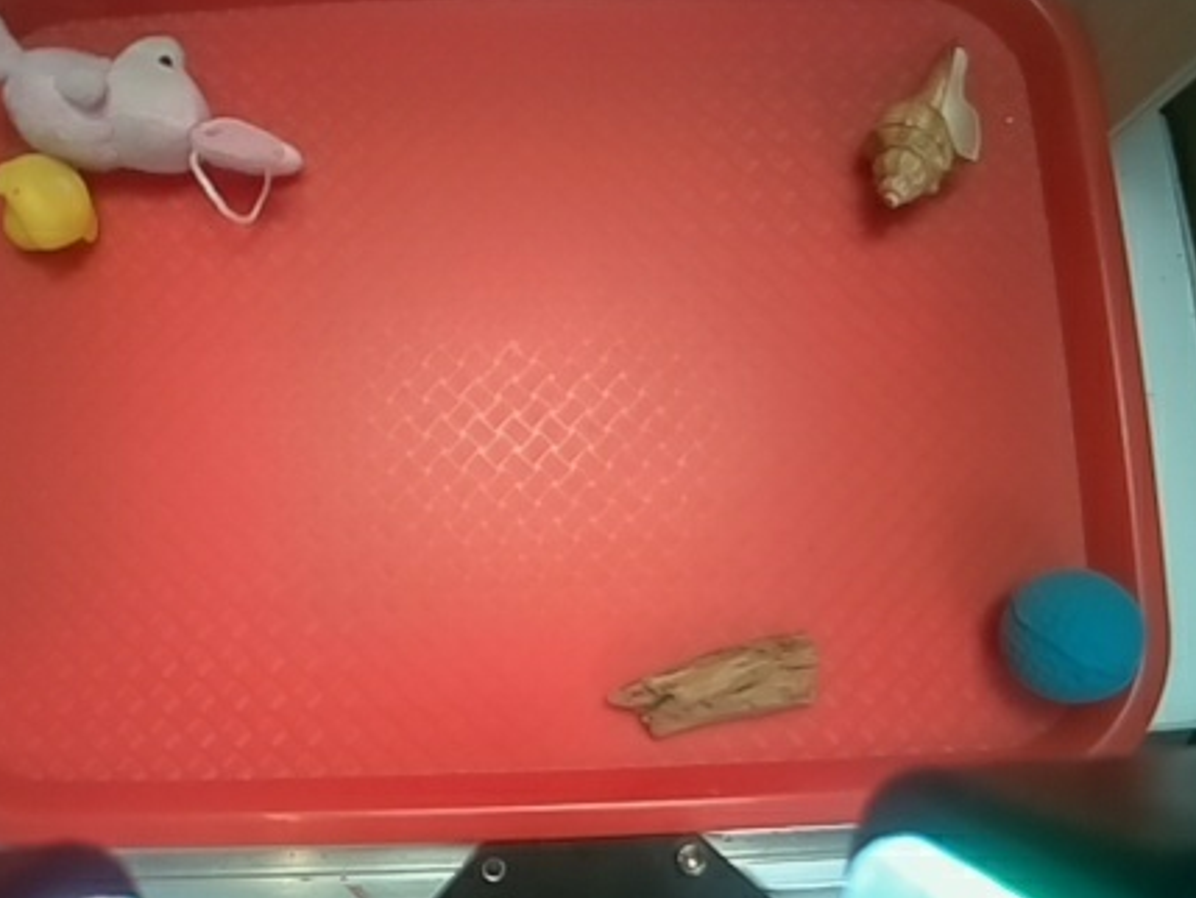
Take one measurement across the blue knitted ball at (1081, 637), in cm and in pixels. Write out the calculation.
Real size ≈ 4.9 cm
Edge pixels: (1002, 637), (1144, 637)
Size in pixels = 1144 - 1002 = 142 px
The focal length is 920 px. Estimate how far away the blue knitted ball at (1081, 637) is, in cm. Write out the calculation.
Depth = focal length * real size / size in pixels = 920 * 4.9 / 142 = 31.7 cm
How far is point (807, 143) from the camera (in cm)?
34.9
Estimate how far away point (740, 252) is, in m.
0.346
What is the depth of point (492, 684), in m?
0.333
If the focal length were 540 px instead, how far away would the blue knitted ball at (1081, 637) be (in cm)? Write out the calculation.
Depth = focal length * real size / size in pixels = 540 * 4.9 / 142 = 18.6 cm
